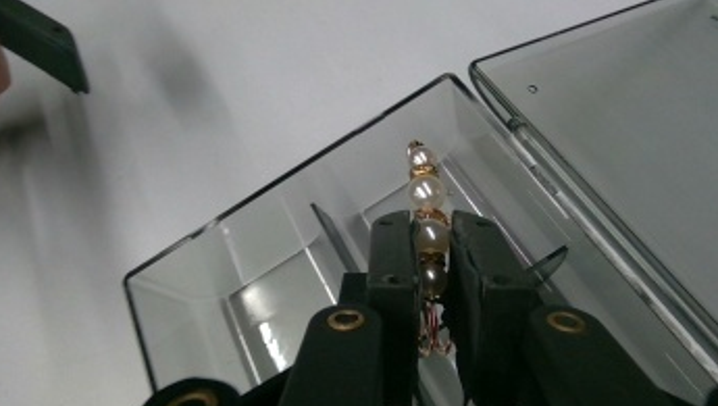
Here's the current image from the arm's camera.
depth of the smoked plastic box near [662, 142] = 15.9 centimeters
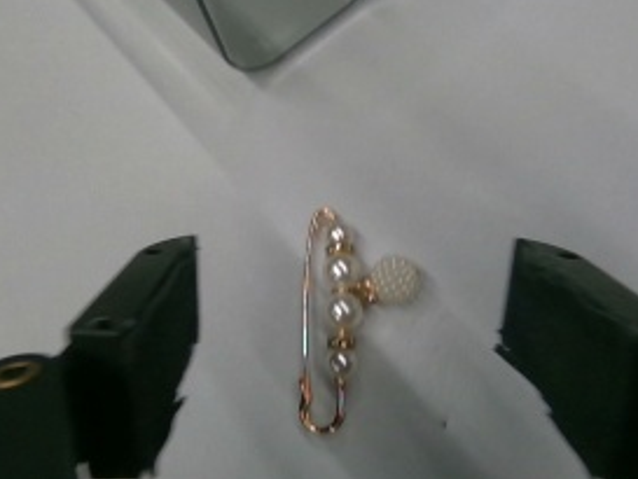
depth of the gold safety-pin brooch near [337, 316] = 12.9 centimeters
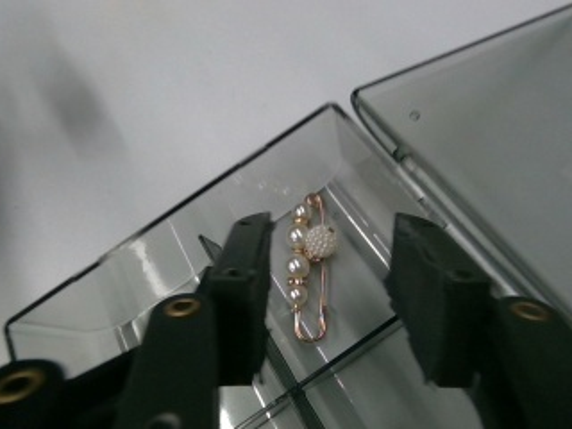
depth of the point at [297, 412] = 12.9 centimeters
